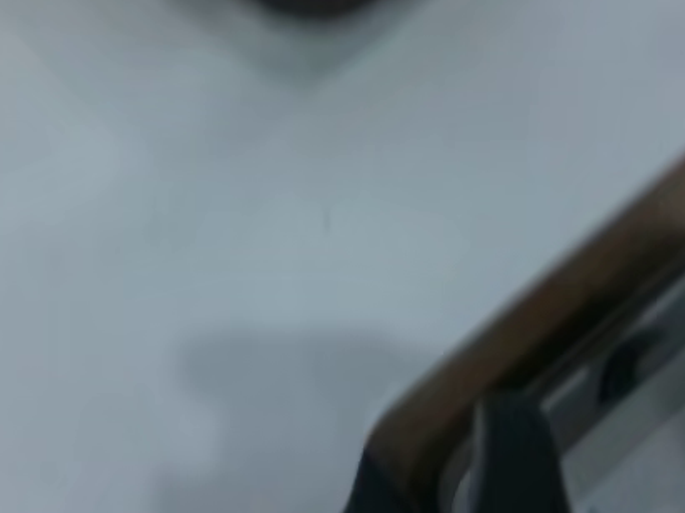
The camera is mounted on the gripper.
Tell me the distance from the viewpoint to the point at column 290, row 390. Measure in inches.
Roughly 19 in.

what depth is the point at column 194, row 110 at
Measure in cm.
That's 48 cm.

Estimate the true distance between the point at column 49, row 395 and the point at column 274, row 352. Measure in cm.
That's roughly 10 cm.

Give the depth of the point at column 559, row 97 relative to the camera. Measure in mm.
Somewhere near 499 mm.

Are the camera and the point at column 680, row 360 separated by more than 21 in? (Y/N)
Y

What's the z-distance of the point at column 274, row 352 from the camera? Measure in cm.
Depth: 48 cm.

